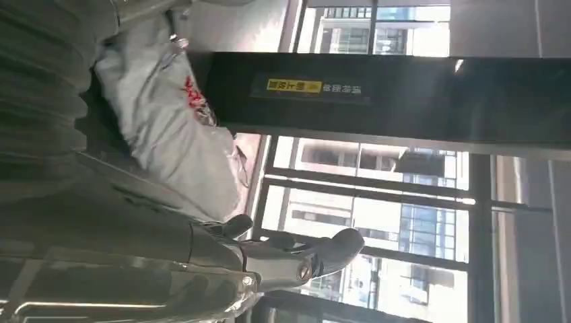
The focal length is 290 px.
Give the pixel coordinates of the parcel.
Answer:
[175, 128]

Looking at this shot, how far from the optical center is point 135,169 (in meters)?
0.383
